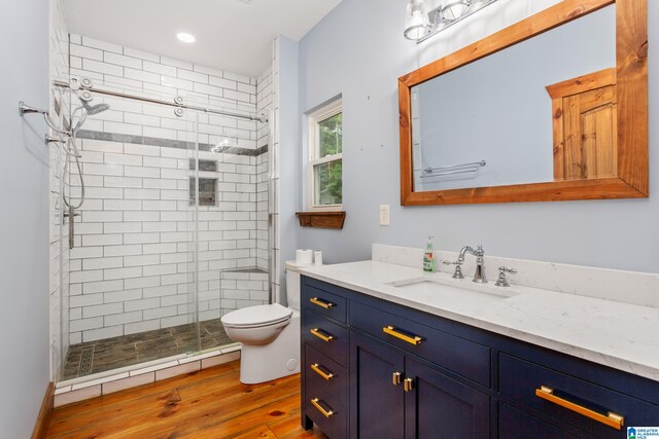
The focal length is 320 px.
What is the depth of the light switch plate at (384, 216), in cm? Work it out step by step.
Opposite edges: (384, 204), (384, 225)
Actual size ~ 13.3 cm
Size in the image = 225 - 204 = 21 px
Depth = focal length * actual size / size in the image = 320 * 13.3 / 21 = 202.7 cm
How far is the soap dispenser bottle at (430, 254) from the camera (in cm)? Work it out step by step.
Opposite edges: (429, 237), (429, 272)
Actual size ~ 17.5 cm
Size in the image = 272 - 237 = 35 px
Depth = focal length * actual size / size in the image = 320 * 17.5 / 35 = 160.0 cm
